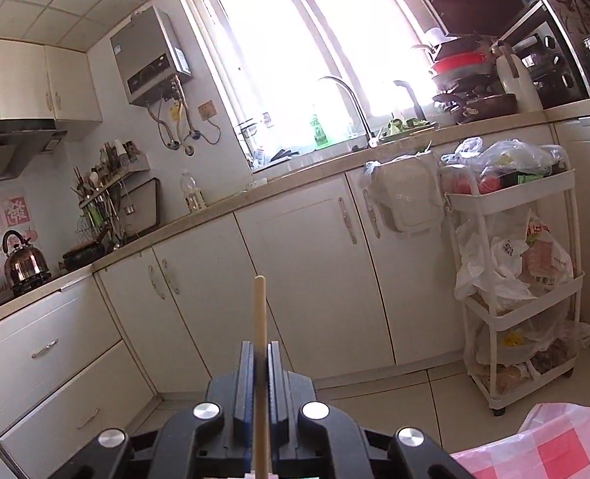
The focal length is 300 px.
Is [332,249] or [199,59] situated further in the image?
[199,59]

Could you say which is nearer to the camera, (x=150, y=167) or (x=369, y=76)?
(x=369, y=76)

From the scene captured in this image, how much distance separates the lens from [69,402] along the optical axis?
792 mm

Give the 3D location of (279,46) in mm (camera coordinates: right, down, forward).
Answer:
(-51, -1050, 1405)

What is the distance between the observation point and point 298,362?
1046mm

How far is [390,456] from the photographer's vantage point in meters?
0.062

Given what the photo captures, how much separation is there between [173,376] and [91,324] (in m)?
0.443

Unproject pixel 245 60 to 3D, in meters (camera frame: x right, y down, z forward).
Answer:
(-0.238, -0.996, 1.450)

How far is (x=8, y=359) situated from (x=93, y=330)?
1.454 ft

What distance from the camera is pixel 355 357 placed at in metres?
0.993

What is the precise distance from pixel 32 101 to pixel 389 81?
5.990ft

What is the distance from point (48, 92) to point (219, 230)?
1.438 meters

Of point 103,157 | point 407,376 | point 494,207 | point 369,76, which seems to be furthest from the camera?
point 103,157

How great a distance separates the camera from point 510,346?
0.640 m

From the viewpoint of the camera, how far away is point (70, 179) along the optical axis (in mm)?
1536

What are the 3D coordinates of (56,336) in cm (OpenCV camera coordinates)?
(-91.7, 35.0, 85.9)

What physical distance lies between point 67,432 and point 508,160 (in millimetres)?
1598

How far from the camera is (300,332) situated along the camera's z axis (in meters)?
1.015

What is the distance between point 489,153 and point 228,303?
3.063 feet

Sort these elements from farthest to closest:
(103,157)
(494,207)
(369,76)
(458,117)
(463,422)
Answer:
(103,157), (369,76), (458,117), (463,422), (494,207)

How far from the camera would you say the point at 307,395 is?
0.284ft

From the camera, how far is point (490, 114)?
0.750 metres

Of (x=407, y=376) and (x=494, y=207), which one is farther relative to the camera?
(x=407, y=376)
